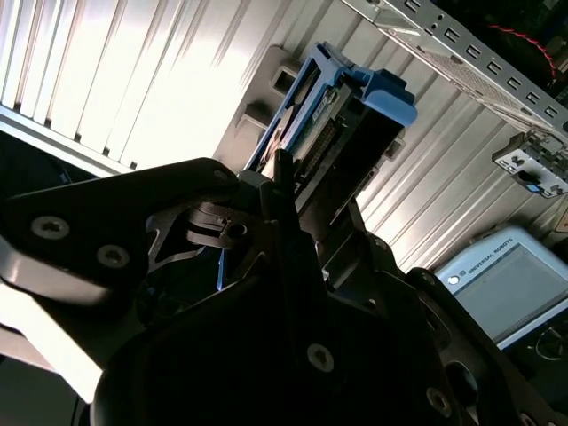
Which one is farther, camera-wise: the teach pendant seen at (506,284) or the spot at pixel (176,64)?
the teach pendant seen at (506,284)
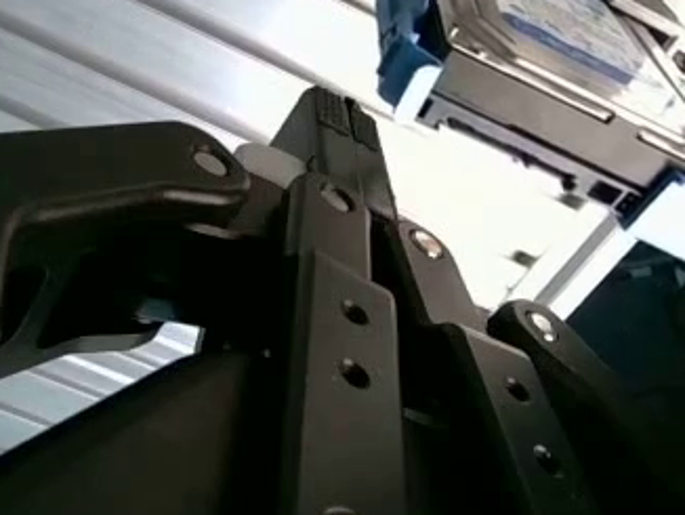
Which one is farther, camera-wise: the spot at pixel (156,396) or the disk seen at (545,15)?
the disk seen at (545,15)
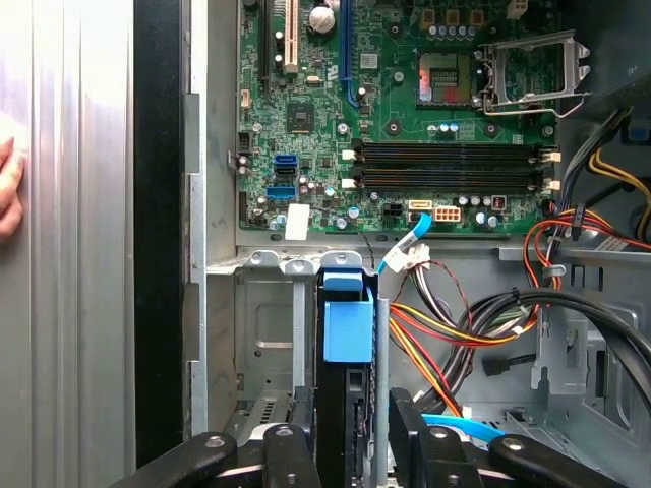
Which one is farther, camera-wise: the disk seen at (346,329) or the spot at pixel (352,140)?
the spot at pixel (352,140)
